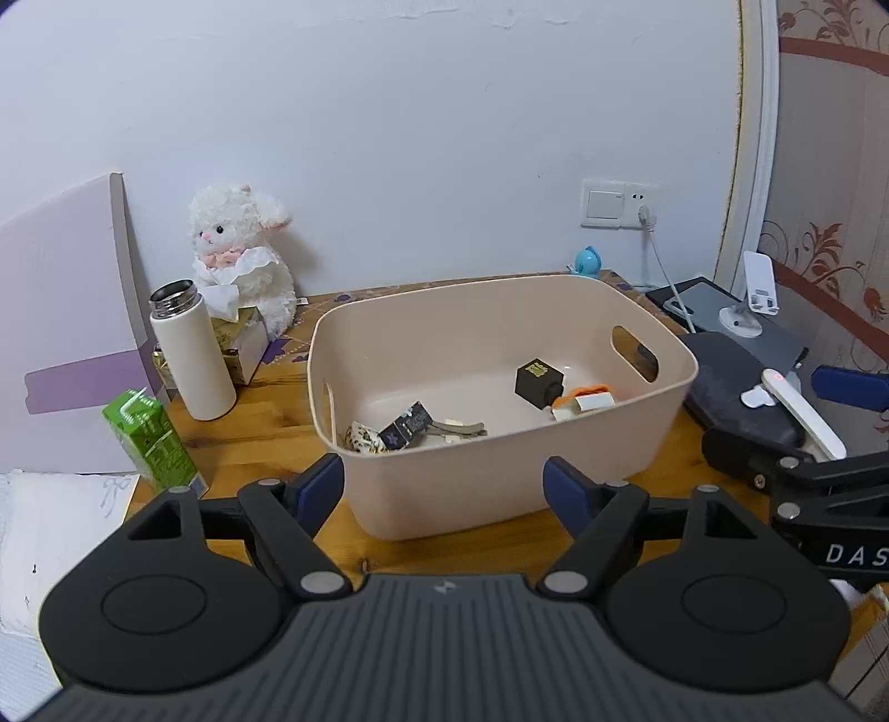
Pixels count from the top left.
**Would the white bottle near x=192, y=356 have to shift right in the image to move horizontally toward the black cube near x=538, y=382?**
yes

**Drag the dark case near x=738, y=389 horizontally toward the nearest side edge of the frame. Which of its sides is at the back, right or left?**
left

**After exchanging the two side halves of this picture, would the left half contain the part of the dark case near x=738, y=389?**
yes

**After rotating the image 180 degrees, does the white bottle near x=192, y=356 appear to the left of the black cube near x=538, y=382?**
no

